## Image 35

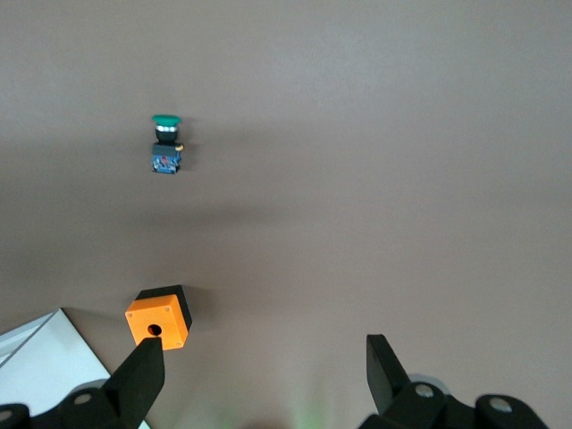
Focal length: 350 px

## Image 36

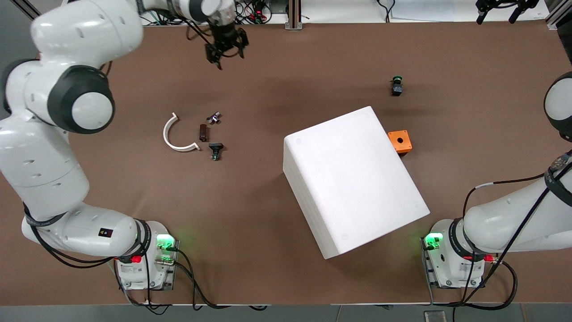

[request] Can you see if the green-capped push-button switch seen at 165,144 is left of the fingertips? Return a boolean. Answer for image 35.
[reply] True
